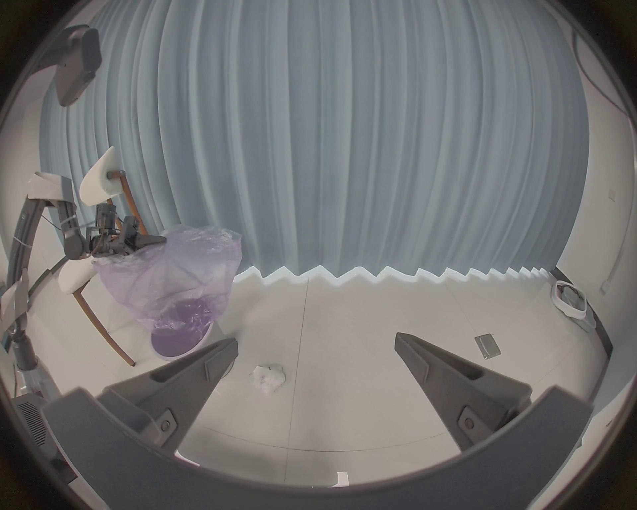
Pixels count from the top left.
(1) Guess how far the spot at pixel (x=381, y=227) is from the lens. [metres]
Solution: 0.74 metres
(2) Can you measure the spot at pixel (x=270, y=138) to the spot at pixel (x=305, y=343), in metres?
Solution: 0.78 metres
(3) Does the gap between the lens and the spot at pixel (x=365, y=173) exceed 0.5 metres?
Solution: Yes
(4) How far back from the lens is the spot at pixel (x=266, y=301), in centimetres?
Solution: 76 centimetres
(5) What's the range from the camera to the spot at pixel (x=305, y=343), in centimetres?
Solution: 58 centimetres
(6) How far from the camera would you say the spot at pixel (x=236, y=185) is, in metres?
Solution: 0.71 metres
